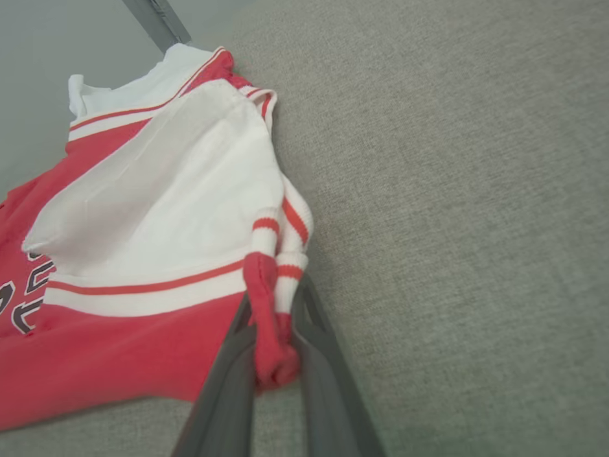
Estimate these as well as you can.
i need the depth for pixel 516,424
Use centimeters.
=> 9.3 centimeters.
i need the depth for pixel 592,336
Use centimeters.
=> 9.8 centimeters.
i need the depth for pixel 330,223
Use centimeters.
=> 14.3 centimeters.
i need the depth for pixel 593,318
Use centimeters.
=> 10.0 centimeters.
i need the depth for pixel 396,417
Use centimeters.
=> 10.2 centimeters.
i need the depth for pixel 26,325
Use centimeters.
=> 17.1 centimeters.
